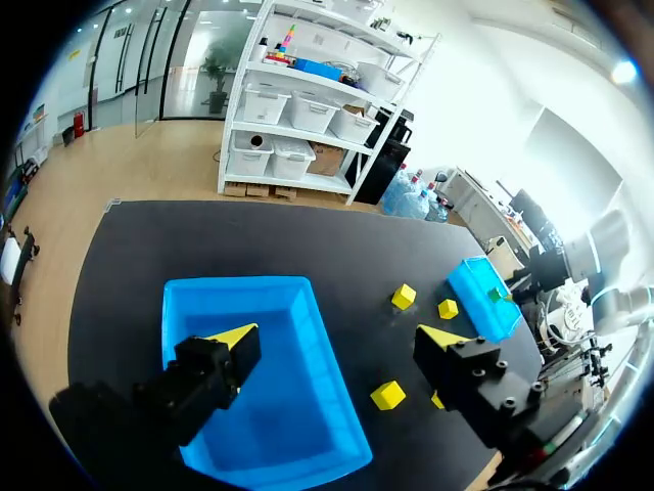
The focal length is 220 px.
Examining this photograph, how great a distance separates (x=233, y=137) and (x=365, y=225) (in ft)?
4.072

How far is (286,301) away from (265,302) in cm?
2.9

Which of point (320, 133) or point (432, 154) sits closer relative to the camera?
point (320, 133)

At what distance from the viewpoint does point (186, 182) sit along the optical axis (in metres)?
1.366

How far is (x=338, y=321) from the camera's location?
311mm

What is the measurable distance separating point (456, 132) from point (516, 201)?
1.236 metres

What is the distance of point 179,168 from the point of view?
4.700 feet

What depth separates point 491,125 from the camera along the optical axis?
2.213 meters

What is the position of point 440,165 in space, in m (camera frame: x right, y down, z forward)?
(1.475, -1.202, 2.629)

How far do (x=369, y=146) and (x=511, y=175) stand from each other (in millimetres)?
2712

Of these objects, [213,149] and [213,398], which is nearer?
[213,398]

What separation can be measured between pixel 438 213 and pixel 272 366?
77.12 inches

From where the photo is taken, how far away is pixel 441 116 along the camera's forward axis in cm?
207.0

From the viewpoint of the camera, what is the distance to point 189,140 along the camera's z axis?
1747 mm

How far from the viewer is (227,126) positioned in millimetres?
1085

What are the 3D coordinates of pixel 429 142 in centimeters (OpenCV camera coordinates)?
(119.2, -137.7, 233.4)

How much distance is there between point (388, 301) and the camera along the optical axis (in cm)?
37.7

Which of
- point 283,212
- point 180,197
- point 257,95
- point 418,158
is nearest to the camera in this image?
point 283,212

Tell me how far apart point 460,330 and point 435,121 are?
104.24 inches

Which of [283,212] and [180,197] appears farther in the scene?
[180,197]

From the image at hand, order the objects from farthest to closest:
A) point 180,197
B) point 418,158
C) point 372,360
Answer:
point 418,158 > point 180,197 > point 372,360

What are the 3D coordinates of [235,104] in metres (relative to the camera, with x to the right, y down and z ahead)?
(-0.624, -0.894, 0.996)

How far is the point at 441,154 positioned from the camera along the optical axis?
98.75 inches
